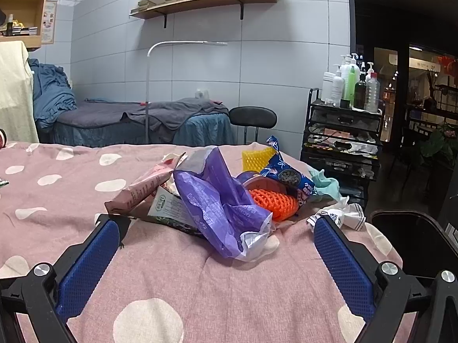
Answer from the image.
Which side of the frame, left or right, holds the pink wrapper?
left
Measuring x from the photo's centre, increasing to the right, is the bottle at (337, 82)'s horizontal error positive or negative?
positive
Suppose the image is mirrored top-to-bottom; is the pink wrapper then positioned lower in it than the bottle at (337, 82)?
no
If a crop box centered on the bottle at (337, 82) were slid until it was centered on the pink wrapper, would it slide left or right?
left
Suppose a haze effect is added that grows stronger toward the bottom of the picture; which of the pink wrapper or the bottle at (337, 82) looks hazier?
the pink wrapper
